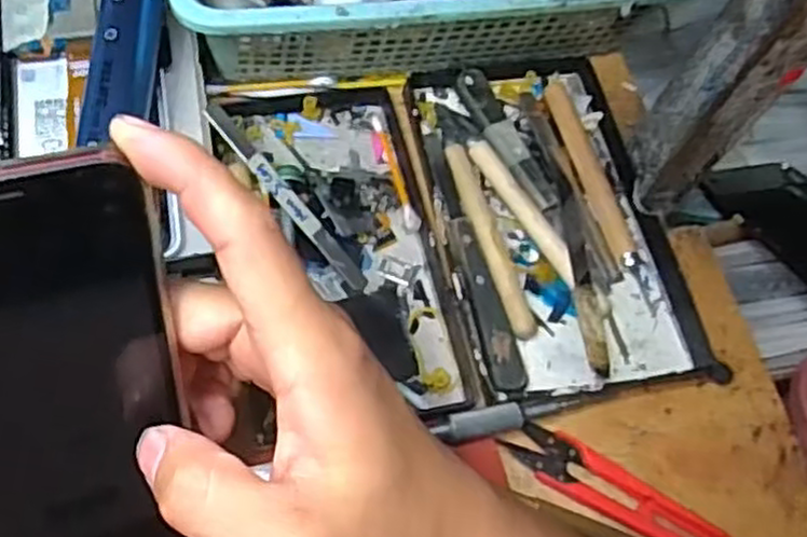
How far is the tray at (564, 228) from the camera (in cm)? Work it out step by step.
Edges: (505, 64), (610, 387)
Physical span ≈ 16.6 cm
Span in the image = √((610 − 505)² + (387 − 64)²) = 340 px
Focal length ≈ 800 px
Distance = focal length × physical span ÷ span in the image = 800 × 16.6 ÷ 340 = 39.1 cm
